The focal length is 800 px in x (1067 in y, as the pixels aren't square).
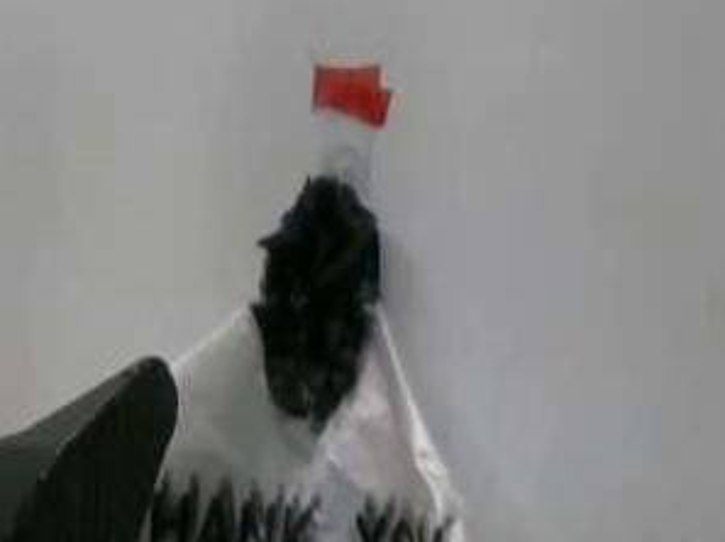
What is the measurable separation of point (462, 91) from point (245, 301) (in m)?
0.19

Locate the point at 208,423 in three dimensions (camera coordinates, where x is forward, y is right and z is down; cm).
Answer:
(52.3, -10.0, 7.6)

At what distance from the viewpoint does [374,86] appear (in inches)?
22.38

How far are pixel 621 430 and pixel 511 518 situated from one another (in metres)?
0.08

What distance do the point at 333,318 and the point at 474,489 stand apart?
0.12 m

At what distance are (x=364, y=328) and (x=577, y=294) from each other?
137 mm

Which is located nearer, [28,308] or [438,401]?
[438,401]

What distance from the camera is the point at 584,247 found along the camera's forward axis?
1.649 ft

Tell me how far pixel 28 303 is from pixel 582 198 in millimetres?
426

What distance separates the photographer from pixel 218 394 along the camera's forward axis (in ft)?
1.73

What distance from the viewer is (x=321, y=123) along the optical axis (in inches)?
22.75

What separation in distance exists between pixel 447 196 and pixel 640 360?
0.15 m

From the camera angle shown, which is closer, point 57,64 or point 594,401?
point 594,401

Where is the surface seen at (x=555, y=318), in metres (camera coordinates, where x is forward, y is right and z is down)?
(0.502, 0.124, 0.023)

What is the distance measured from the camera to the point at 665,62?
504 millimetres

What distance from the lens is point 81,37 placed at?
0.66m

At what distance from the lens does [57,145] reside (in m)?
0.65

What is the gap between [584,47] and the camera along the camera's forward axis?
0.52 m

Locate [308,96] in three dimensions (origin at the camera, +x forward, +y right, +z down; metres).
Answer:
(0.584, -0.037, -0.092)

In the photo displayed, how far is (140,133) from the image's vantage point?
627 millimetres
